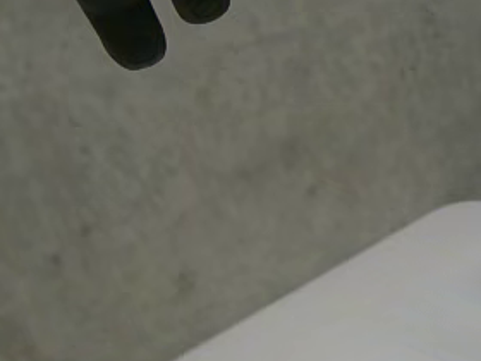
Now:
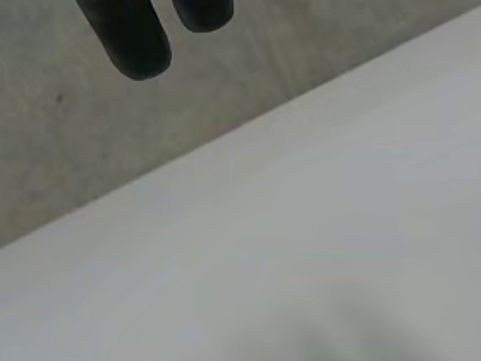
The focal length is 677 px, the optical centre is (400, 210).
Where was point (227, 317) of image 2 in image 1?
out of view
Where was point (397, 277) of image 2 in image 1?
out of view
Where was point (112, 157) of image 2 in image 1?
out of view
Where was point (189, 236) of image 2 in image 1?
out of view
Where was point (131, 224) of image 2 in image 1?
out of view
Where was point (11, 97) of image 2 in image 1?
out of view
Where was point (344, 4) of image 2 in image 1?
[80, 341]
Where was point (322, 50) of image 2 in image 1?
out of view
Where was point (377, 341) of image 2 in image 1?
out of view
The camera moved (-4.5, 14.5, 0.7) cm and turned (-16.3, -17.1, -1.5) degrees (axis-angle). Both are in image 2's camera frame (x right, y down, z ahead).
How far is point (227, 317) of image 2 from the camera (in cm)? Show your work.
Match in image 1: out of view, so can't triangulate
Depth by eye ~ 35.2 cm
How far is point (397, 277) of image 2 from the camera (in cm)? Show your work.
Match in image 1: out of view, so can't triangulate
Depth by eye ~ 33.2 cm
